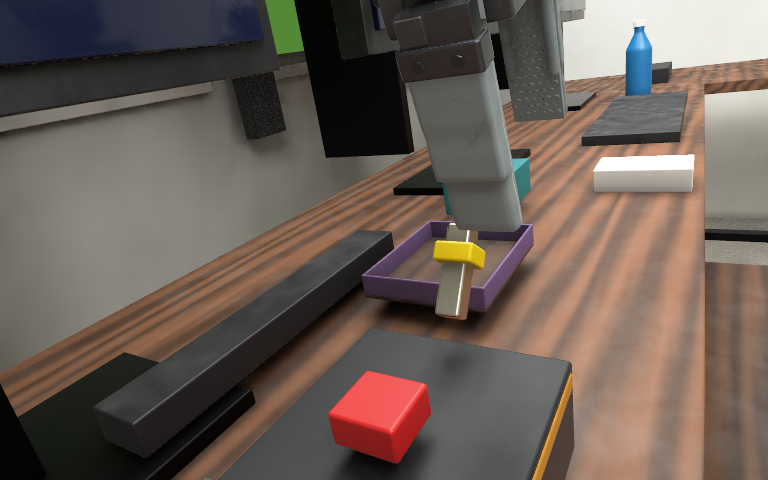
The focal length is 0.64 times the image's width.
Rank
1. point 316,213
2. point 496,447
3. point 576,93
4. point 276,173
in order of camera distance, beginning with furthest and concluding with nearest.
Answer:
point 576,93 → point 276,173 → point 316,213 → point 496,447

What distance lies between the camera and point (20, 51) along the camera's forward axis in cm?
30.2

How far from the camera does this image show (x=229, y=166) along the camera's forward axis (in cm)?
117.9

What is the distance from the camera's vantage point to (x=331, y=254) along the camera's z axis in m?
0.56

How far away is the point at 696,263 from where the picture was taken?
0.51m

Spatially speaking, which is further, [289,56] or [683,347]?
[289,56]

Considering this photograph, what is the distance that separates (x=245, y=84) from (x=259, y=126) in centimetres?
9.7

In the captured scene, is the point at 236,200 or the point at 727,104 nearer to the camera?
the point at 236,200

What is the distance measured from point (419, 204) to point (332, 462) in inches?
25.67

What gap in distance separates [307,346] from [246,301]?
0.499ft

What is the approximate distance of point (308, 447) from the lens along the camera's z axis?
0.24 m

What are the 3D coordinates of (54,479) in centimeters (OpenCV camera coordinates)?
(-22.6, 16.4, 34.1)

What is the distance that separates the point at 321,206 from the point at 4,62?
656 mm

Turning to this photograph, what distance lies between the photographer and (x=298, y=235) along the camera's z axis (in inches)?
31.54

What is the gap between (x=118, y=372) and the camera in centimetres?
46.1

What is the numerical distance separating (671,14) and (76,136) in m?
2.38

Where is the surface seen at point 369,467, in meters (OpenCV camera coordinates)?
(-0.006, 0.101, 0.222)

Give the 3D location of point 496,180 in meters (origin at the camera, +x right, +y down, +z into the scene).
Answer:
(0.044, -0.023, 0.193)

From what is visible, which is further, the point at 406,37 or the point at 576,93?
the point at 576,93

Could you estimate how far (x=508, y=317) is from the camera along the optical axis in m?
0.47

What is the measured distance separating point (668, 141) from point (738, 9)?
1639 mm

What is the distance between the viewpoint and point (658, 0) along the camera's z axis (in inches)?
86.82

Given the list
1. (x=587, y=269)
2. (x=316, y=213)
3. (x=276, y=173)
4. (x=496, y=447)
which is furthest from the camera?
(x=276, y=173)
